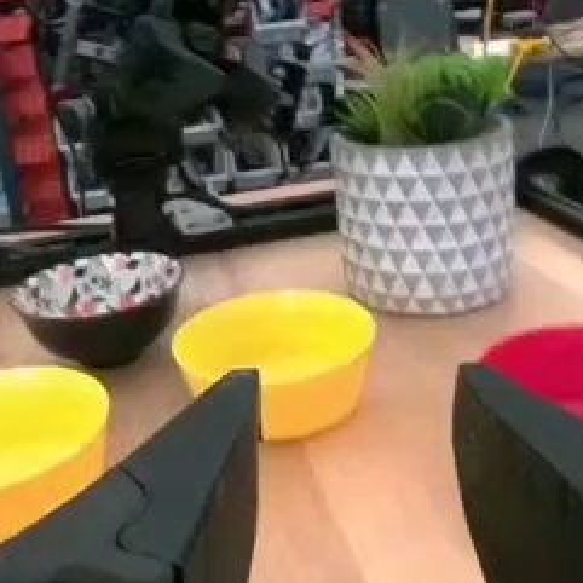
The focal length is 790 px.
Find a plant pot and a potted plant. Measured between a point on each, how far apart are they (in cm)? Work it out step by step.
Plant pot: at (424, 197), depth ≈ 52.7 cm
Potted plant: at (424, 136), depth ≈ 53.5 cm
Gap across the image ≈ 4.2 cm
Depth gap = 53.5 - 52.7 = 0.8 cm
Distance = √(gap across the image² + depth gap²) = √(4.2² + 0.8²) = 4.3 cm
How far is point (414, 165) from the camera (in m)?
0.520
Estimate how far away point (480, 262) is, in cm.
54.8
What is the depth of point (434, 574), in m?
0.329
